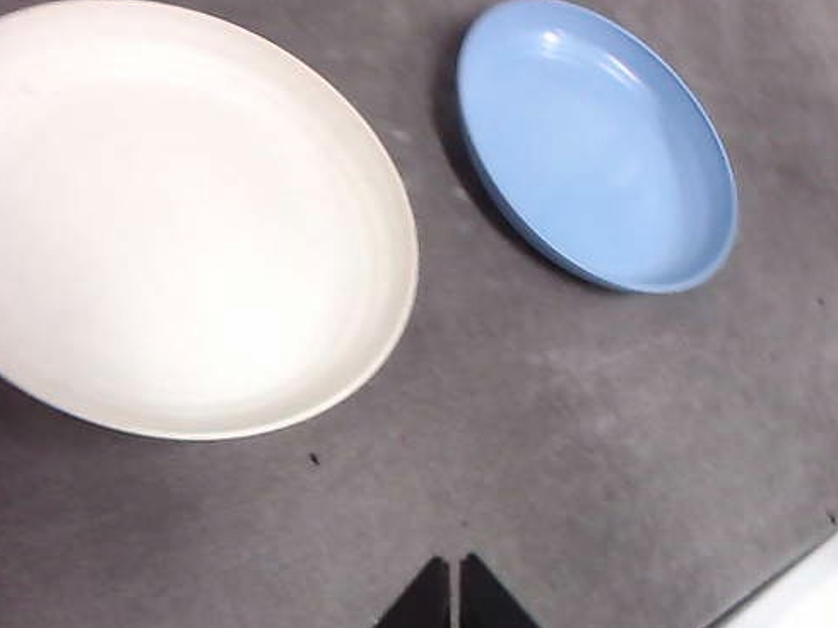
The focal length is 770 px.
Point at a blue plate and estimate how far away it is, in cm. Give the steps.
Pixel: (601, 156)
Endpoints: (472, 27), (715, 270)
Span in pixels = √((715 − 472)² + (270 − 27)²) = 344 px
Physical span ≈ 20.0 cm
Depth = focal length × physical span / span in pixels = 770 × 20.0 / 344 = 44.8 cm
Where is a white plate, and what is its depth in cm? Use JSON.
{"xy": [156, 221], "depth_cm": 33.3}
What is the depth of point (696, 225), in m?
0.50
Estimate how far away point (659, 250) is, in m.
0.48
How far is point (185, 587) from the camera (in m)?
0.29
